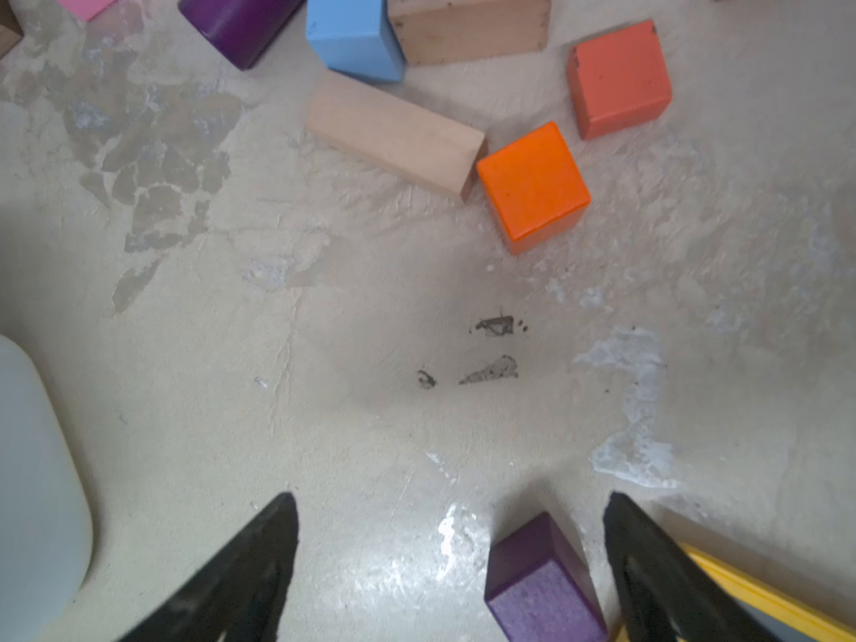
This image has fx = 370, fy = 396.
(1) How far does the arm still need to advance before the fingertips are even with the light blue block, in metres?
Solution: 0.103 meters
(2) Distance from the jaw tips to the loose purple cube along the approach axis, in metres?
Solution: 0.008 meters
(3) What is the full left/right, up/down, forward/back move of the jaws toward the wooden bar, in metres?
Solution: Left 0.025 meters; up 0.081 meters; forward 0.100 meters
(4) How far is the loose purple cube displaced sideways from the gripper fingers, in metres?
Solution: Right 0.029 meters
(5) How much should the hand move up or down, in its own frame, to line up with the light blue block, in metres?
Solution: Up 0.114 meters
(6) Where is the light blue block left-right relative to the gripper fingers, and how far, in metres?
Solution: Left 0.038 meters
